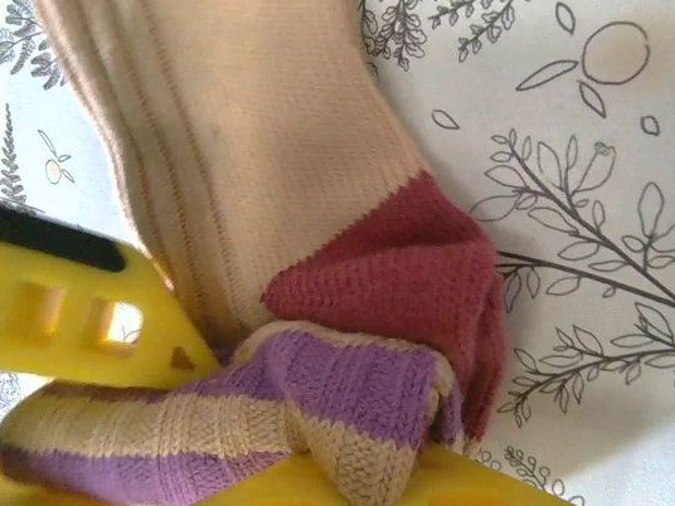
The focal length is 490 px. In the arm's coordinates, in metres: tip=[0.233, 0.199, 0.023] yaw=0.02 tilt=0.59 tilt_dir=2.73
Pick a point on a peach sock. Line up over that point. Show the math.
Peach sock: pixel (234, 140)
Going straight down, the gripper lands at: (406, 429)
Offset right in the picture ≈ -0.038 m
Offset up in the picture ≈ 0.062 m
Picture right, in the arm's axes = (cos(yaw), sin(yaw)) = (cos(0.02), sin(0.02)) = (1.000, 0.020)
Picture up, in the arm's axes = (-sin(yaw), cos(yaw)) = (-0.020, 1.000)
Move = offset right × picture right + offset up × picture up = -0.038 × (1.000, 0.020) + 0.062 × (-0.020, 1.000) = (-0.039, 0.061) m
Target = tip + move = (0.233, 0.199) + (-0.039, 0.061) = (0.194, 0.260) m
Distance to move = √((-0.039)² + 0.061²) = 0.072 m
Lined up before moving (within 0.02 m)? 0.072 ≥ 0.02, so no
